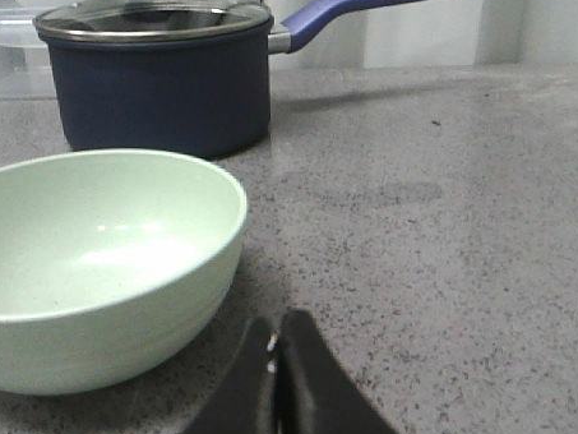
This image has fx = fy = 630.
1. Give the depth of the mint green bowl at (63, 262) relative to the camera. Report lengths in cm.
About 29.6 cm.
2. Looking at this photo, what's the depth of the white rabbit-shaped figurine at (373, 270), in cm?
No white rabbit-shaped figurine in view, so I can't say.
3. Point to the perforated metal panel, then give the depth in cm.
This photo doesn't show any perforated metal panel.
